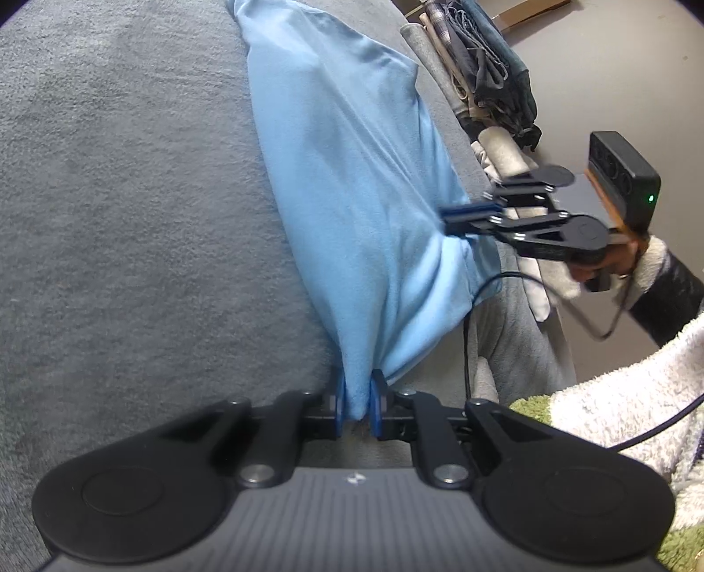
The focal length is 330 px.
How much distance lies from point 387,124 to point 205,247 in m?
0.178

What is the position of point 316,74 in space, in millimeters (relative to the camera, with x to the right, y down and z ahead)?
(-23, -133, 157)

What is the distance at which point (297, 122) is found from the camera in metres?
0.147

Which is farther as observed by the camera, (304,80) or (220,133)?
(304,80)

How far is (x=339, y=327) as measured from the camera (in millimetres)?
149

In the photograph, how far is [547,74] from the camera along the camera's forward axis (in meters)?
1.131

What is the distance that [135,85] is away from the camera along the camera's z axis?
3.67 inches

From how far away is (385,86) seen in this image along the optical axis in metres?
0.236

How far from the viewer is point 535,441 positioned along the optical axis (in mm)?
72

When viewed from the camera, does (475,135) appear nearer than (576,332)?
Yes

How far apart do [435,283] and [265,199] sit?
0.116 m

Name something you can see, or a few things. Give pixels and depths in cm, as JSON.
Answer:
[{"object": "grey bed", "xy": [132, 198], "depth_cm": 9.2}, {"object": "light blue garment", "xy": [352, 176], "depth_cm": 16.8}]

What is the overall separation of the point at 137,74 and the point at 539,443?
0.643 ft

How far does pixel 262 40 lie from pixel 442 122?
288 millimetres

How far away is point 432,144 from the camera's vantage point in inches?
10.63

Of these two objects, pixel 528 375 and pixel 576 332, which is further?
pixel 576 332

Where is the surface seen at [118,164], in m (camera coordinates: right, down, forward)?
(-0.086, -0.050, 0.088)

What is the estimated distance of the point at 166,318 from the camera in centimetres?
9.7
